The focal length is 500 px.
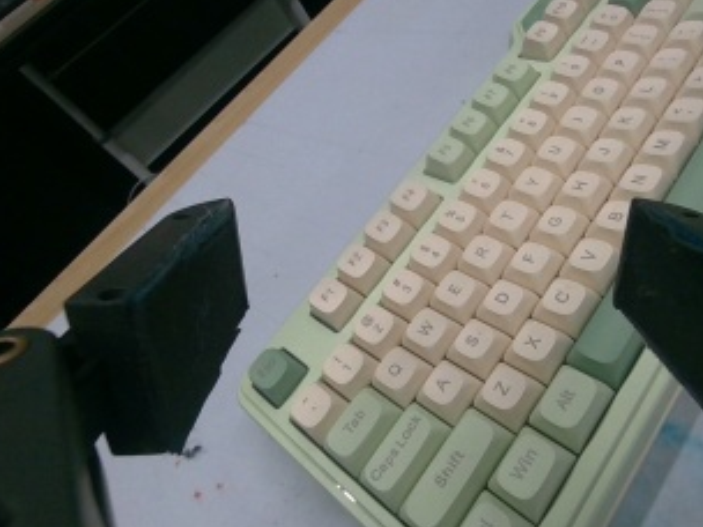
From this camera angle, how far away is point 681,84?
19.7cm

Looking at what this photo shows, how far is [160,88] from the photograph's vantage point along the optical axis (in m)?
1.590

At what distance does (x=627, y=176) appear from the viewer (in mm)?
179

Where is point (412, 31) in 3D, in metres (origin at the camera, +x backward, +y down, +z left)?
(-0.390, -0.183, -0.049)

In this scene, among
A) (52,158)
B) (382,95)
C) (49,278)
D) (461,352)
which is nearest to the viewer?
(461,352)

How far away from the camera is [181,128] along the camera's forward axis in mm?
1662

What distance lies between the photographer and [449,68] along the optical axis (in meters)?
0.336

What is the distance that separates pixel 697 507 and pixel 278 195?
283 mm

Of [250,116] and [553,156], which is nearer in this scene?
[553,156]

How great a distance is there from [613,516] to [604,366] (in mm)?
47

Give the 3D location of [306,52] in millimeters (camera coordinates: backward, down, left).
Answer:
(-492, -205, 42)

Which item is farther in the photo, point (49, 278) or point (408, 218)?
point (49, 278)

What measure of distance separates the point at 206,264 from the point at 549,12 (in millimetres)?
240

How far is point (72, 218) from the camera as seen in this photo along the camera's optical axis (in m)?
1.608

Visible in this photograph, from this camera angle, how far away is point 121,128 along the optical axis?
1.553m

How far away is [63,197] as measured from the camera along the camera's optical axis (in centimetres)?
157.4

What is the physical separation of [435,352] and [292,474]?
0.087 metres
